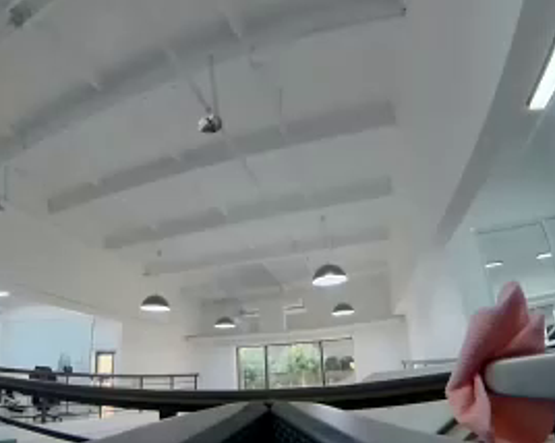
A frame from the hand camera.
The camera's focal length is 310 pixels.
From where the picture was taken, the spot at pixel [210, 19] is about 252 cm away.
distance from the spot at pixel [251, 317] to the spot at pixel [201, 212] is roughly 268 cm
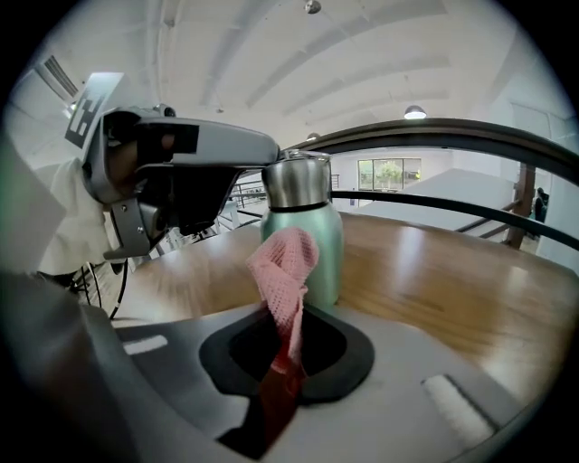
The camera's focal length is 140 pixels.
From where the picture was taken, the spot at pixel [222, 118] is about 334 cm away.
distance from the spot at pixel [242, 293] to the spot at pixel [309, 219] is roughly 14 cm
